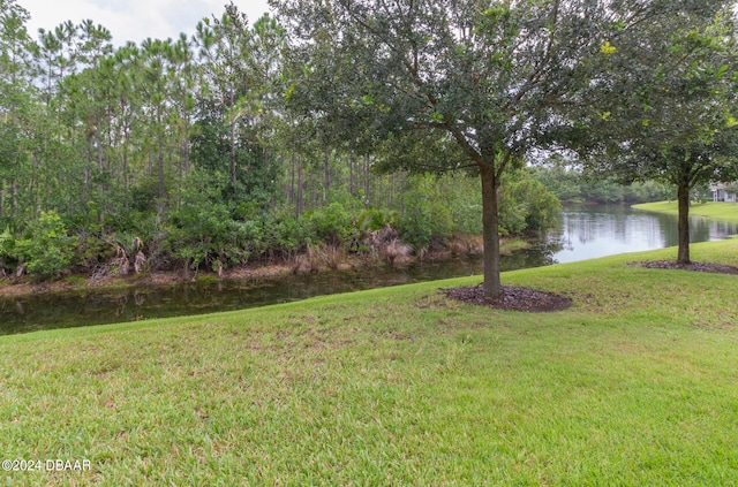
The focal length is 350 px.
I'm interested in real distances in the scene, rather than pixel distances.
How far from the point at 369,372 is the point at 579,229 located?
1313 inches

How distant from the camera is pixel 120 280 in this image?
12.7m

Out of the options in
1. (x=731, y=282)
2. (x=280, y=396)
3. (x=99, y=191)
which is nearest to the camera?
(x=280, y=396)

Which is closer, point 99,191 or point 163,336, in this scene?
point 163,336

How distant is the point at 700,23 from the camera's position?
4.67 m

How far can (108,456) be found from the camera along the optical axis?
91.4 inches

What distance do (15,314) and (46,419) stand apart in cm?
941

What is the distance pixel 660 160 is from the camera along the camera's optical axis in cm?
842

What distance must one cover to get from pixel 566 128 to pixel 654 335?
9.61 feet

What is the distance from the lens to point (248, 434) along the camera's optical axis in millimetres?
2488

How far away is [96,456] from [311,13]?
5538 millimetres

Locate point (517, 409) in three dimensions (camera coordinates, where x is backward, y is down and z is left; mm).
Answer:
(-2697, 1288, -1149)

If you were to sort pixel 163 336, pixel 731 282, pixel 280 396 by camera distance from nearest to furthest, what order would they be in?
pixel 280 396
pixel 163 336
pixel 731 282

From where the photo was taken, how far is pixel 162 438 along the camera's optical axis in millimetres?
2480

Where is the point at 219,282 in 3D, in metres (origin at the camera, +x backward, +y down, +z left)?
(-13.38, 1.51, 5.74)

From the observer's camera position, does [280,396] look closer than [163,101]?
Yes

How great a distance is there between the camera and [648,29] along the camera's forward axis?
4590 mm

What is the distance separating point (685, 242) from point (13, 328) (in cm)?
1710

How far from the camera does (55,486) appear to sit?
2.04 meters

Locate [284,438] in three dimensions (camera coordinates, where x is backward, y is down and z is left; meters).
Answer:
(-2.45, 1.37, 0.60)

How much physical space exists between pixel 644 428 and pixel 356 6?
555cm

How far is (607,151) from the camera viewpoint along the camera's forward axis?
5301 mm

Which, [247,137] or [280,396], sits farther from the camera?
[247,137]
